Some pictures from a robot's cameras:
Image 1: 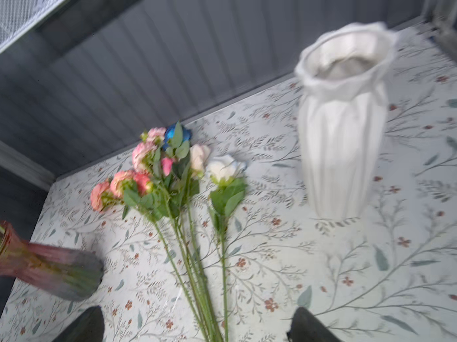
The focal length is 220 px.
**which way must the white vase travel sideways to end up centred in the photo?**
Left.

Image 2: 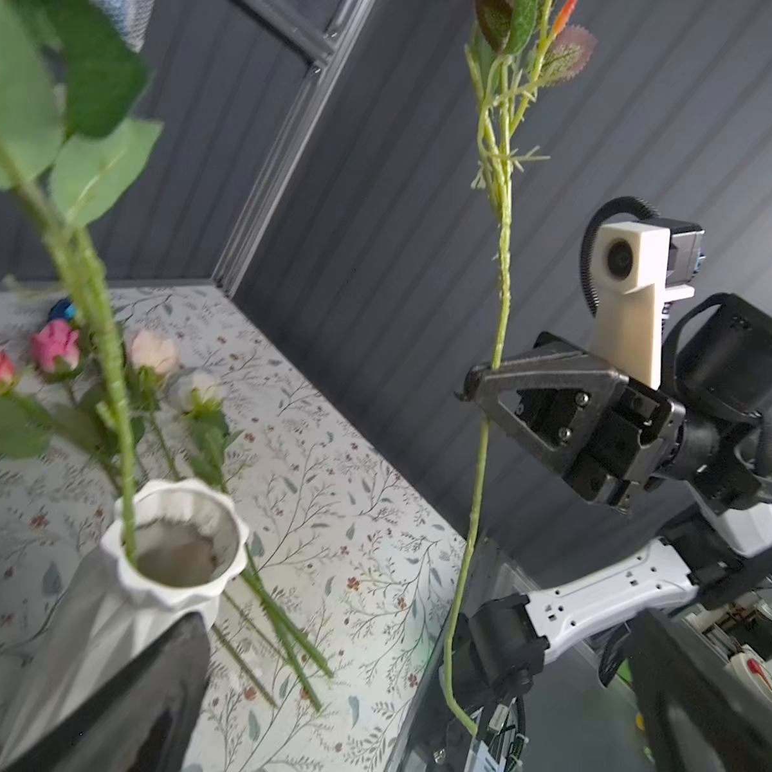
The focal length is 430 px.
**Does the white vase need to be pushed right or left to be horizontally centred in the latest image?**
Right.

